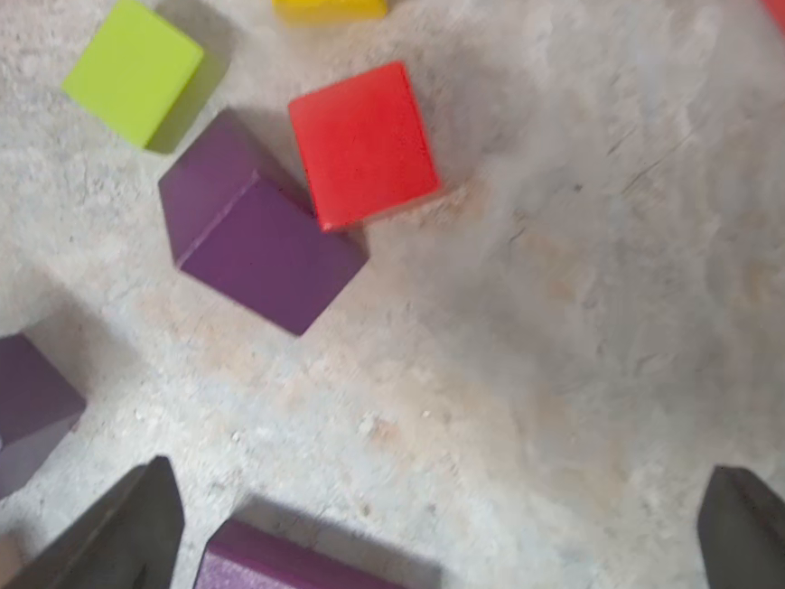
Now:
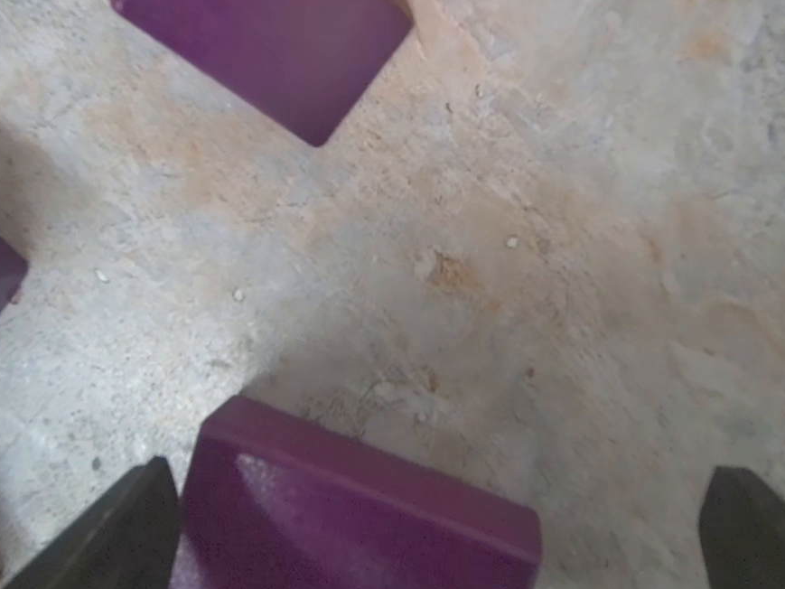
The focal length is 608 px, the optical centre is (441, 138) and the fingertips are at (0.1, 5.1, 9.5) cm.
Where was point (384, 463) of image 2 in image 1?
[327, 568]
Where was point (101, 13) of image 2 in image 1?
[154, 229]
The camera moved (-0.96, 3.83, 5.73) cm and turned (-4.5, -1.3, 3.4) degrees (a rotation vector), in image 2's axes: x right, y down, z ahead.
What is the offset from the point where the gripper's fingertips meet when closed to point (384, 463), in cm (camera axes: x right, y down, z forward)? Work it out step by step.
Same point in image 1: (327, 568)
Lens distortion: small, but non-square pixels can throw off triangulation
Depth ≈ 10.4 cm
Right of the camera ≈ -1.0 cm
Down from the camera ≈ 5.2 cm
Offset = (right, down, depth) − fingertips = (-1.0, 5.2, 10.4) − (0.1, 5.1, 9.5) = (-1.1, 0.1, 0.9) cm
Between the fingers? maybe
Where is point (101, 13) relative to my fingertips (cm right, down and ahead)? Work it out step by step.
Same point in image 1: (154, 229)
Lens distortion: small, but non-square pixels can throw off triangulation
Depth ≈ 12.1 cm
Right of the camera ≈ -6.8 cm
Down from the camera ≈ -2.3 cm
Offset = (right, down, depth) − fingertips = (-6.8, -2.3, 12.1) − (0.1, 5.1, 9.5) = (-6.9, -7.4, 2.6) cm
Between the fingers? no
